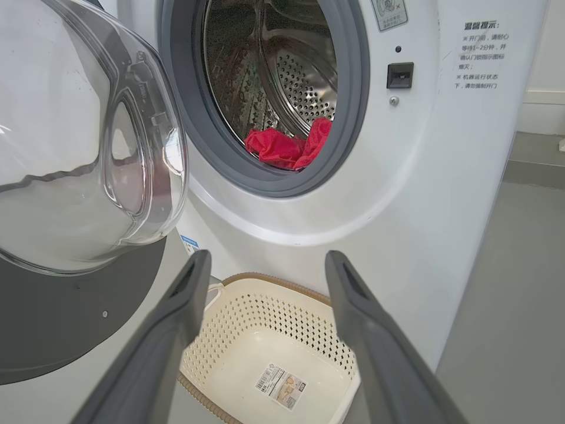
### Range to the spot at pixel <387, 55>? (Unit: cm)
I'd say 29.0 cm.

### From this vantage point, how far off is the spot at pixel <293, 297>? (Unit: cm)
53.4 cm.

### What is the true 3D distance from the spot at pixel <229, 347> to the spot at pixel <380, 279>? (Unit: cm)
approx 35.9 cm

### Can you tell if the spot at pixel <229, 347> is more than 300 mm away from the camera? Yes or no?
yes

